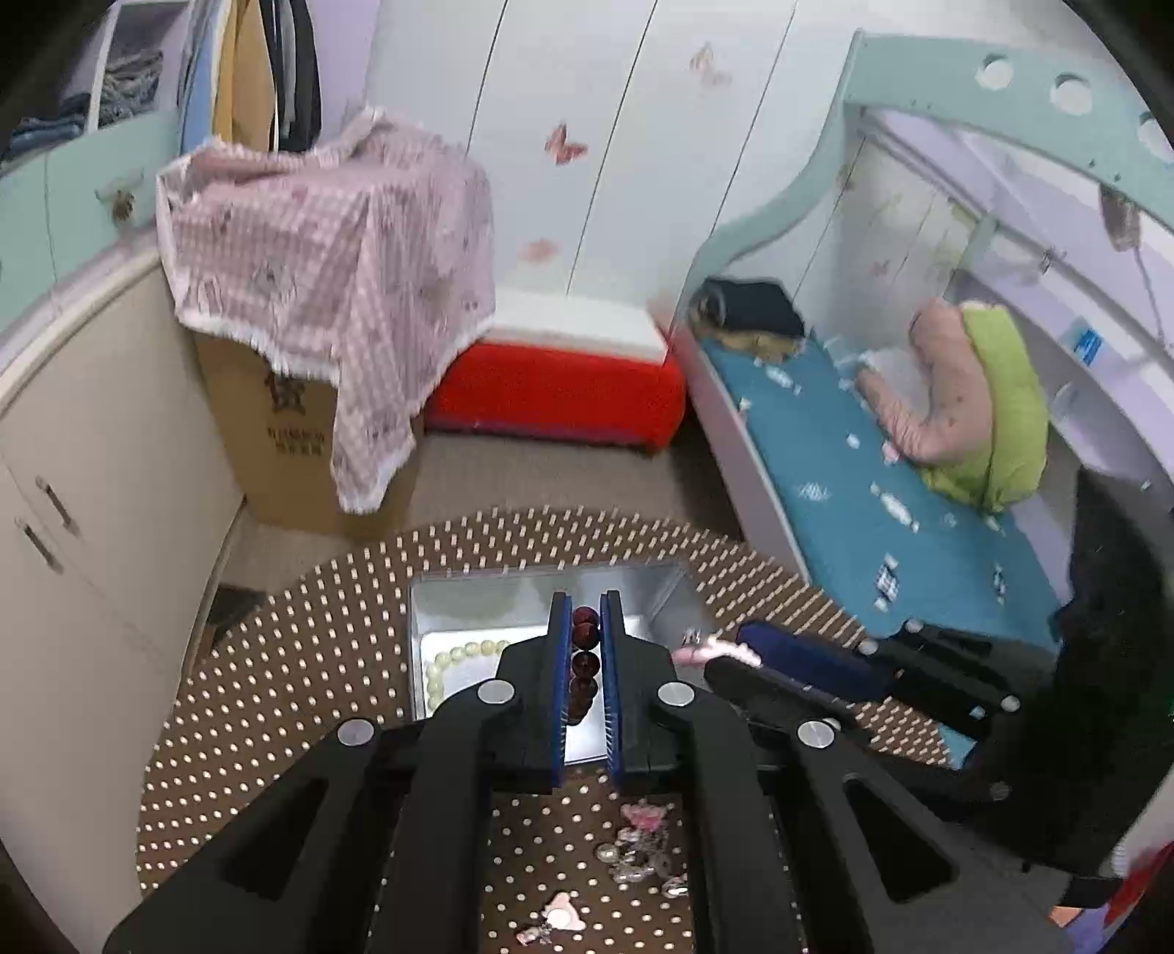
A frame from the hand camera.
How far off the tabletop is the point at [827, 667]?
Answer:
135 mm
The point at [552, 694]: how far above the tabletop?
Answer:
170 mm
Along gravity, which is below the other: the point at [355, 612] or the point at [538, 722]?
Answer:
the point at [355, 612]
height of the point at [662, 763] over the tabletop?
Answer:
179 mm
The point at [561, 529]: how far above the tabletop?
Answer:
0 mm
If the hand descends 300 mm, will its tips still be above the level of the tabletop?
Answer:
no
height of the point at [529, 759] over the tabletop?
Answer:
174 mm
